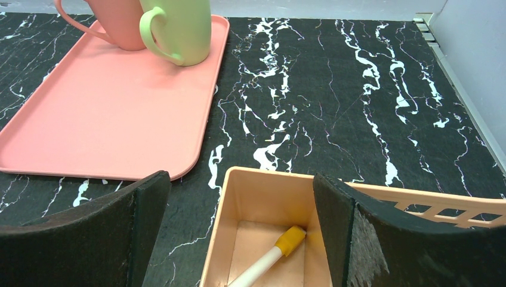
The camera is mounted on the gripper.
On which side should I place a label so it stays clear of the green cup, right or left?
right
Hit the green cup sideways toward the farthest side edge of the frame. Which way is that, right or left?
right
